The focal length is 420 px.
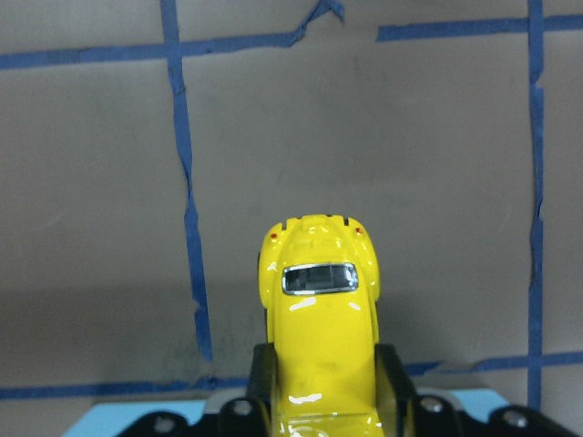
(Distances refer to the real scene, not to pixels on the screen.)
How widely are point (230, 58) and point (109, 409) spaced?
262mm

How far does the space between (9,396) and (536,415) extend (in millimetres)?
357

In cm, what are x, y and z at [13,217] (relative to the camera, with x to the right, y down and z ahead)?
(-20.1, 0.1, 29.6)

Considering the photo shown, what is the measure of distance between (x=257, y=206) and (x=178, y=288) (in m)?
0.083

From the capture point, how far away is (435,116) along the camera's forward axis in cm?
28.5

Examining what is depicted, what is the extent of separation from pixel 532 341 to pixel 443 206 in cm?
12.1

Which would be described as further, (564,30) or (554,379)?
(554,379)

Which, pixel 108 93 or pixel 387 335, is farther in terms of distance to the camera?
pixel 387 335

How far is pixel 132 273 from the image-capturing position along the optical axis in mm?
301

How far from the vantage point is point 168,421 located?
104 mm

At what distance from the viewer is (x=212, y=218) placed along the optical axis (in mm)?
295

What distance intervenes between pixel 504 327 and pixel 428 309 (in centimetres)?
5.7

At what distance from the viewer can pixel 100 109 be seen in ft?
0.939

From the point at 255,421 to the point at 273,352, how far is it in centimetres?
4.4

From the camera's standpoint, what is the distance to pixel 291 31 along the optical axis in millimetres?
279

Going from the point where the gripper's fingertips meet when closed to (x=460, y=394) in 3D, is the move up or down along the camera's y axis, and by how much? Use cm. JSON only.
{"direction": "down", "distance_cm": 6.9}

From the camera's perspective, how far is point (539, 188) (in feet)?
0.951

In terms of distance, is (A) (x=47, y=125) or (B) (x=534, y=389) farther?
(B) (x=534, y=389)

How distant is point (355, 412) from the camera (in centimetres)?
15.0

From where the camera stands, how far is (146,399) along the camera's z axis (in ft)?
1.028

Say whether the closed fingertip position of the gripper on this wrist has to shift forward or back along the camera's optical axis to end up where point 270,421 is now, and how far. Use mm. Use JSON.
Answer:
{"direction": "back", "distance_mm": 42}

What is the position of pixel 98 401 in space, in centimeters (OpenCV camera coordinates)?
(-14.8, 13.9, 31.4)

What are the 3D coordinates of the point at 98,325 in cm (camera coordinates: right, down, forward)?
(-14.4, 8.0, 30.6)

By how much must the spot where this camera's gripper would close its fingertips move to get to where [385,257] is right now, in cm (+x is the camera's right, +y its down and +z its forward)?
(5.2, -3.1, 13.8)

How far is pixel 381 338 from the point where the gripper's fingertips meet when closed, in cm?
15.7
